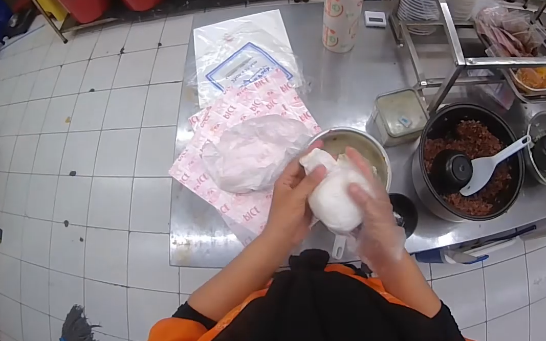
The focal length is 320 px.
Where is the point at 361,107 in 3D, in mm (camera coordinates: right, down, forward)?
(275, -192, 941)

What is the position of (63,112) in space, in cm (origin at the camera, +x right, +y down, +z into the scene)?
(-152.0, -35.0, 187.5)

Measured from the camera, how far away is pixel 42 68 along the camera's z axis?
2.027 m

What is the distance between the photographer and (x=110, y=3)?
1809mm

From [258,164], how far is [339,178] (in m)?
0.295

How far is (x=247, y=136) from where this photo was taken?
2.205 ft

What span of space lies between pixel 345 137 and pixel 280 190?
264 mm

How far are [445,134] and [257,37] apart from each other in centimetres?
53.0

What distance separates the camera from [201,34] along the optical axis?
2.581ft

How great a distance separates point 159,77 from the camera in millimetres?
1819

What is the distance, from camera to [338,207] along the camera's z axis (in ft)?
1.269

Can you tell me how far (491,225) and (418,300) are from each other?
13.66 inches

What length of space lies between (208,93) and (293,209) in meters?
0.431

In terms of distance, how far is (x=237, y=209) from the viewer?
2.095 ft

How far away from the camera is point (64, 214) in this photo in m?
1.618

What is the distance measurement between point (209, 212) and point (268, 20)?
53.4 cm

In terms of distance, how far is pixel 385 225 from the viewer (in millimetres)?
375

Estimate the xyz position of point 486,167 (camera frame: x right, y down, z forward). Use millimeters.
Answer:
(434, 12, 536)
